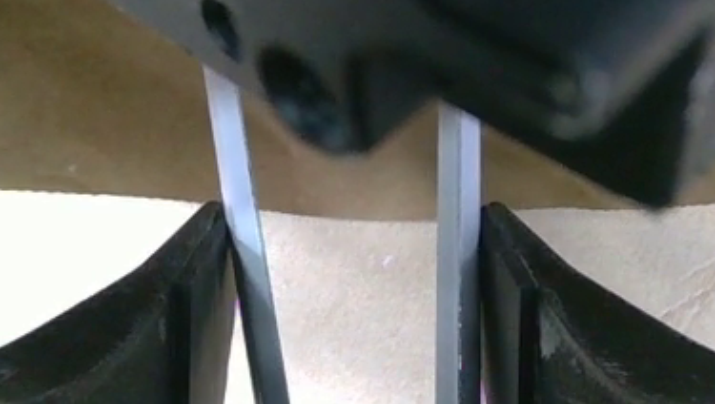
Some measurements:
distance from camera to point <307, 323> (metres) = 0.235
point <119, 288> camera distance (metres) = 0.103
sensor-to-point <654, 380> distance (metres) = 0.072
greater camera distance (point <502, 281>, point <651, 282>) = point <651, 282>
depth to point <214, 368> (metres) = 0.122
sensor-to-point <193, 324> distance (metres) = 0.105
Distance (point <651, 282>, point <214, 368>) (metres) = 0.143
